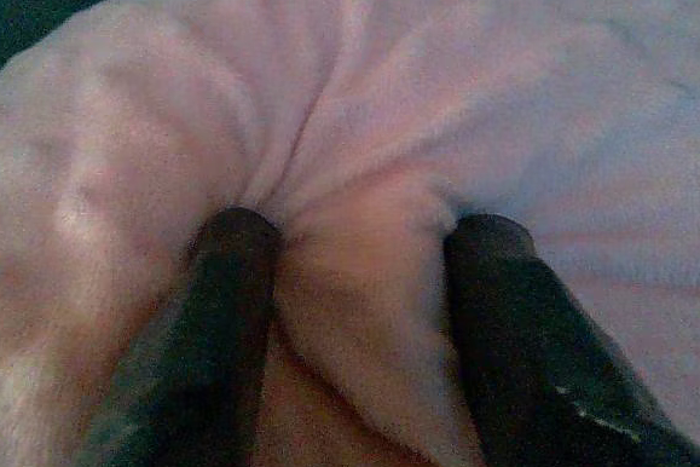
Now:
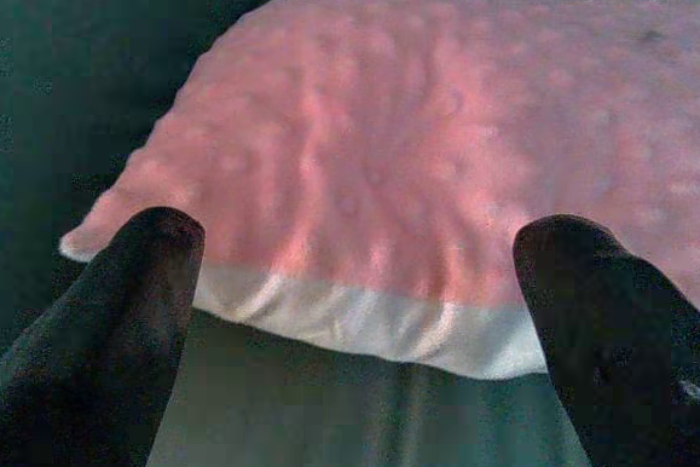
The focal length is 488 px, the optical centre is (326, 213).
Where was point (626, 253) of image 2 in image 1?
on the gripper
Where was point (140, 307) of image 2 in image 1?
on the gripper
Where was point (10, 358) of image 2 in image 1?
on the gripper
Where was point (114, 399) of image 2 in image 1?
on the gripper
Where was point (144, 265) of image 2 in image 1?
on the gripper
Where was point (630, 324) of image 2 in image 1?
on the gripper
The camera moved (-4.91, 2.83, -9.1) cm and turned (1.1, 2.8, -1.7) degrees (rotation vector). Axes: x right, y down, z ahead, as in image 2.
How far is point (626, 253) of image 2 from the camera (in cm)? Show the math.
In image 1: it moves with the camera, so can't triangulate
Depth ≈ 7.7 cm
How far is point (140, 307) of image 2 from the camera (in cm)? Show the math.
In image 1: it moves with the camera, so can't triangulate
Depth ≈ 7.0 cm
